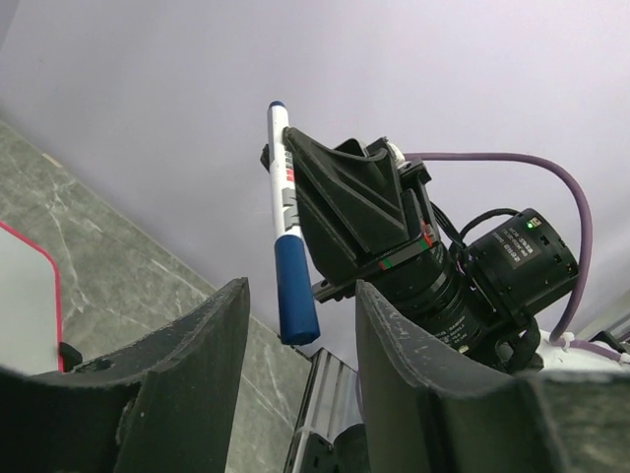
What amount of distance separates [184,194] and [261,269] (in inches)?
7.05

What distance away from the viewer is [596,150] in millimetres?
601

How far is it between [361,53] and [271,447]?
1.784ft

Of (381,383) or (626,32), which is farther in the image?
(626,32)

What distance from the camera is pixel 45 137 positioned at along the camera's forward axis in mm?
708

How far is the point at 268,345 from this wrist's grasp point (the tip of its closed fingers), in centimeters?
56.3

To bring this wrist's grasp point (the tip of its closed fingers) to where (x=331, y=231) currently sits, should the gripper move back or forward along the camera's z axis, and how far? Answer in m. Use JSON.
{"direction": "forward", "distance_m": 0.072}

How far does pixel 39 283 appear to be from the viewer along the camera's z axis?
439 mm

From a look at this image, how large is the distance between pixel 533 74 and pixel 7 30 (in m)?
0.784

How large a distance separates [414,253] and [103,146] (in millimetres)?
638

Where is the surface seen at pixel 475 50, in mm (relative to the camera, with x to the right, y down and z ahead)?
(220, -254, 577)

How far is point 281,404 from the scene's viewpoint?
0.608 m

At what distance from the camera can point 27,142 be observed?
0.661m

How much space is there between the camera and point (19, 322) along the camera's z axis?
15.17 inches

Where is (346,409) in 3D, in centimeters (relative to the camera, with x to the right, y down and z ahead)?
(5.3, 28.3, 69.2)

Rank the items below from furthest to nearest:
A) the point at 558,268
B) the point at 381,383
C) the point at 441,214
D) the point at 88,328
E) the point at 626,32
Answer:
1. the point at 626,32
2. the point at 88,328
3. the point at 441,214
4. the point at 558,268
5. the point at 381,383

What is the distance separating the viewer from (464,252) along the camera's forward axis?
0.295 m

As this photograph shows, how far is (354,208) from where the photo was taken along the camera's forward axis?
21.4 centimetres

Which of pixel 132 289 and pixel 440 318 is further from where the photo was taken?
pixel 132 289

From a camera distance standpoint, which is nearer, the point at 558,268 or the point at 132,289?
the point at 558,268

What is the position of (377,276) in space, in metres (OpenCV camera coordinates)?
(0.036, 0.023, 0.241)

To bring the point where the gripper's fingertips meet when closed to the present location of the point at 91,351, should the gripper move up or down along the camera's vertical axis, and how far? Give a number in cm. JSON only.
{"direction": "down", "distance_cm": 11.1}

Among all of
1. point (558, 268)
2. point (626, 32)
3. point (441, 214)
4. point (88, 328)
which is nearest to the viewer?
point (558, 268)

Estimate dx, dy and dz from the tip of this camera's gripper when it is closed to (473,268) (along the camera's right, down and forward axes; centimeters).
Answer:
(11.4, 0.4, 14.0)

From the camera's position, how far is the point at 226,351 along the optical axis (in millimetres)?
108

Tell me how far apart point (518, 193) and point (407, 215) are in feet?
1.553

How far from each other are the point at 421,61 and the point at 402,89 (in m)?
0.044
